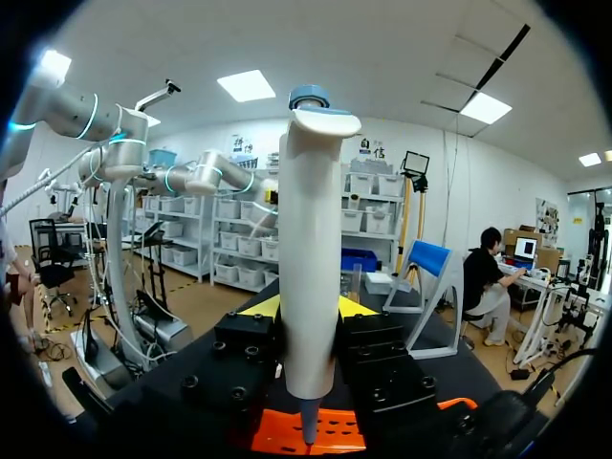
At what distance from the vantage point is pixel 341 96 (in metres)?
2.178

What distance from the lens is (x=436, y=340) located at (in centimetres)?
41.3

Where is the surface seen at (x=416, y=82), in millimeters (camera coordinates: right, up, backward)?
(1157, 1533, -1571)

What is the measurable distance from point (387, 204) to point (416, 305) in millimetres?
1431

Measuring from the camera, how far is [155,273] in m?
1.460

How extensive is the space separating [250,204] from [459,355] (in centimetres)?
244.7

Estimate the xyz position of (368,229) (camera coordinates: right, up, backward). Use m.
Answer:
(0.635, -0.059, -2.132)

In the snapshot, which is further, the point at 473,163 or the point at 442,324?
the point at 473,163

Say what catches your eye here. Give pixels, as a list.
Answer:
- pipette [306, 258]

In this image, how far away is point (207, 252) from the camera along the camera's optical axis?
2.771 metres

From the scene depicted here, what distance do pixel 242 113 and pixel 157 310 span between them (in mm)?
2960

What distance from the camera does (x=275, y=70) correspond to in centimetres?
173.0

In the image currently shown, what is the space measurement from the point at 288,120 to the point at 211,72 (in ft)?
4.776

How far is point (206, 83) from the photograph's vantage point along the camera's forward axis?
1853mm

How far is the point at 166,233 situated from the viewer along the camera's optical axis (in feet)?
8.861

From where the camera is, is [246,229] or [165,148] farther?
[165,148]

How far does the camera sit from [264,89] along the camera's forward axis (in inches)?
82.01

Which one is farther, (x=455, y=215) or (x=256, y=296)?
(x=455, y=215)
